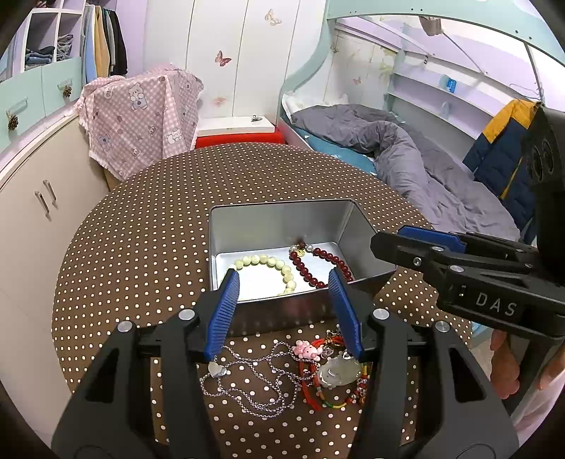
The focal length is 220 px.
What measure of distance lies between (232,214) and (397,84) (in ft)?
7.589

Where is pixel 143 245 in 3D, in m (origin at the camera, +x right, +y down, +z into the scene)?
(-0.164, 0.032, 0.215)

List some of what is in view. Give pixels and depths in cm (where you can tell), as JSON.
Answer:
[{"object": "dark red bead bracelet", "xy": [311, 268]}, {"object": "pale bead bracelet", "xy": [263, 260]}, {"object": "polka-dot table", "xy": [148, 226], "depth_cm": 23.8}, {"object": "metal tin", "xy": [279, 215], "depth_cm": 20.9}]

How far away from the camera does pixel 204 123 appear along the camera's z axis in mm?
1431

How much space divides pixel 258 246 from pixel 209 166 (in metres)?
0.204

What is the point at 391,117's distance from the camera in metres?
1.506

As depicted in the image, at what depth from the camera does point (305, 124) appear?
4.517ft

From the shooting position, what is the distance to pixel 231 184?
326mm

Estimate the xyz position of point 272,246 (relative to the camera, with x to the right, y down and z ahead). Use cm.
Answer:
(-1.3, 3.0, 23.7)

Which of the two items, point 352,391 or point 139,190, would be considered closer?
point 352,391

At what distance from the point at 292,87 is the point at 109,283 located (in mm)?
1809

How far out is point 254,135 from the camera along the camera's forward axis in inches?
56.59

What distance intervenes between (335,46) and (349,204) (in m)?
1.888

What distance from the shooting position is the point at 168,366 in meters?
0.046

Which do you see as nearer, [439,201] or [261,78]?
[439,201]

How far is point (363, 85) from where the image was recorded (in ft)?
5.564

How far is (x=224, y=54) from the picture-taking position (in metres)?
1.231

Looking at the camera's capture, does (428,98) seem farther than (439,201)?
Yes
